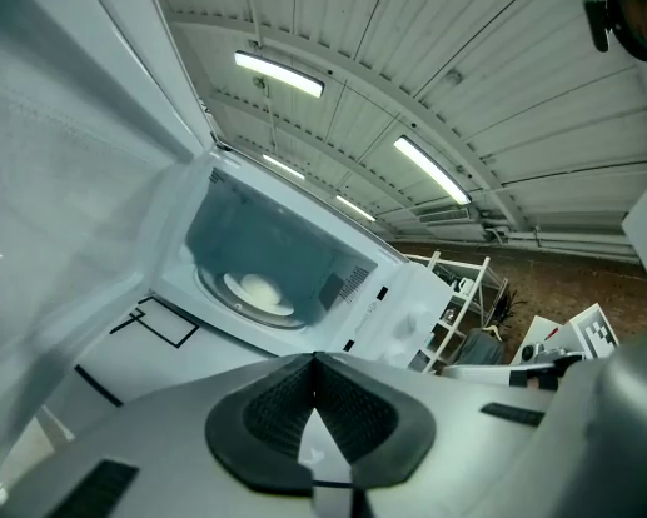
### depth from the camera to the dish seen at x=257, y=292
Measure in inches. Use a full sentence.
The range from the camera to the dish seen at x=257, y=292 is 13.0 inches.

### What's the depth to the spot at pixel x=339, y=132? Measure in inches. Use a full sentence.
Relative to the camera, the spot at pixel x=339, y=132 sits at a depth of 109.3 inches.

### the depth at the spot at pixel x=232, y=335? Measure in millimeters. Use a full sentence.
From the lens, the spot at pixel x=232, y=335 is about 278 millimeters away.

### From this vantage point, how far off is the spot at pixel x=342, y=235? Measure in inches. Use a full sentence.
The spot at pixel x=342, y=235 appears at a camera distance of 10.4 inches.

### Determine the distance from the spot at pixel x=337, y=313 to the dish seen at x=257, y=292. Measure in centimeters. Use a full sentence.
In the real scene, the spot at pixel x=337, y=313 and the dish seen at x=257, y=292 are separated by 15.0 centimeters, point to point.

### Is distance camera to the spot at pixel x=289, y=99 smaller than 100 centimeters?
no

